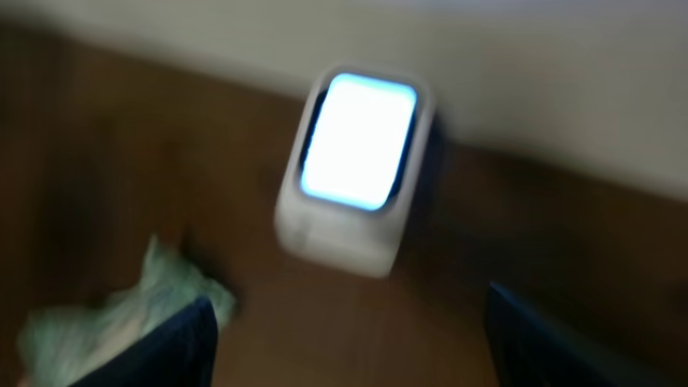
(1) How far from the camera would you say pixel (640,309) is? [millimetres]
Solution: 251 millimetres
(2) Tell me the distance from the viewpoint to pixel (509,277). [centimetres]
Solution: 26.7 centimetres
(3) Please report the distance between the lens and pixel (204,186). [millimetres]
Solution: 320 millimetres
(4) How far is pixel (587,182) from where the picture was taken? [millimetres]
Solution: 298 millimetres
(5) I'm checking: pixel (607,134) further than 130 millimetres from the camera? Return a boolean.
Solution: true
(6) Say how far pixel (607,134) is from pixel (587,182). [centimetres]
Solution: 4.9 centimetres
